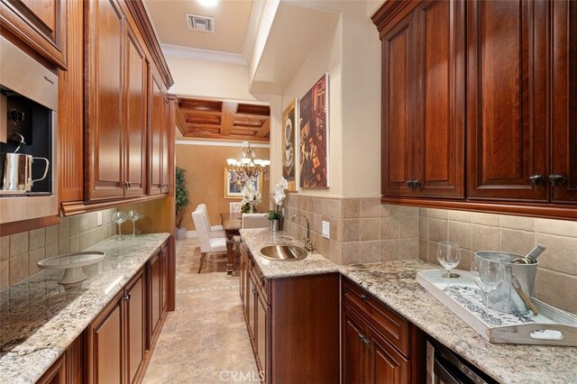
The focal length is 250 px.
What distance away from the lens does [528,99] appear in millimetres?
926

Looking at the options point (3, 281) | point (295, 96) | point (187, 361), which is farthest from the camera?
point (295, 96)

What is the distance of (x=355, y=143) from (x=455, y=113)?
65cm

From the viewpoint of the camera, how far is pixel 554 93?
2.81 ft

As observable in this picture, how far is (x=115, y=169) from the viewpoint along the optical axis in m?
1.48

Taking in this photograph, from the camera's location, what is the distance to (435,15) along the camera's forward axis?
1331mm

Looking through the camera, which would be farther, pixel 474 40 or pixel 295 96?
pixel 295 96

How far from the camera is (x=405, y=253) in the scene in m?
1.83

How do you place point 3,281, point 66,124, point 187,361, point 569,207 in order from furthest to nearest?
1. point 187,361
2. point 3,281
3. point 66,124
4. point 569,207

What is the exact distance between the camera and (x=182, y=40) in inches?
118

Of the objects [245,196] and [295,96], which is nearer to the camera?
[295,96]

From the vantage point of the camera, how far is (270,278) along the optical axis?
1583 mm

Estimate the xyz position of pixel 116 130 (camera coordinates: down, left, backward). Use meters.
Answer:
(-0.36, 1.00, -1.48)

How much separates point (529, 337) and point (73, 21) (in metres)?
2.14

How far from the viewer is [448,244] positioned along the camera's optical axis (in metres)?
1.32

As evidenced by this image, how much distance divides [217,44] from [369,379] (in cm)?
352

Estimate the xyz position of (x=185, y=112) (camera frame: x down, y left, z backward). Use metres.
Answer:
(-1.53, 1.98, -4.88)

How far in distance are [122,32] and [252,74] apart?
155cm

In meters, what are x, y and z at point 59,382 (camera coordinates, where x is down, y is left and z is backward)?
(0.67, 0.81, -0.90)

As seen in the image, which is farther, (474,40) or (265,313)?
(265,313)

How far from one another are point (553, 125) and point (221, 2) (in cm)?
266

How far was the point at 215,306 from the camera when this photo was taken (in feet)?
10.4

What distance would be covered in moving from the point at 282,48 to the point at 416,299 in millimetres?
2180
